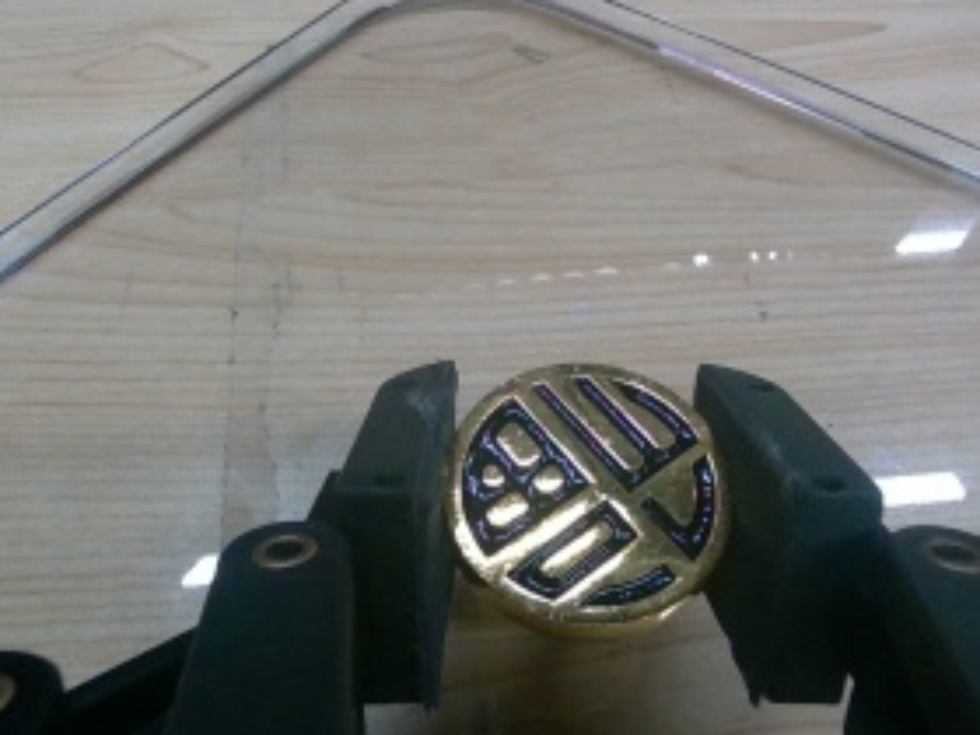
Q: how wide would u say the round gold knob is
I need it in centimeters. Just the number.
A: 2.7
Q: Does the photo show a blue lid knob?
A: nope
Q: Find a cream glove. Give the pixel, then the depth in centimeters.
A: can't see any cream glove
